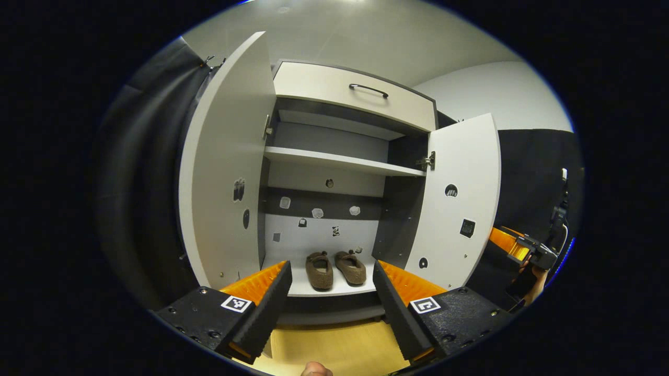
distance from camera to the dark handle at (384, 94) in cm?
37.7 cm
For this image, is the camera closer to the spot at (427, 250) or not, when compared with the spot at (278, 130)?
yes
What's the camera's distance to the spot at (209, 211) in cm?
12.8 cm
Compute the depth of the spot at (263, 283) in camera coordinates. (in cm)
9.6 cm
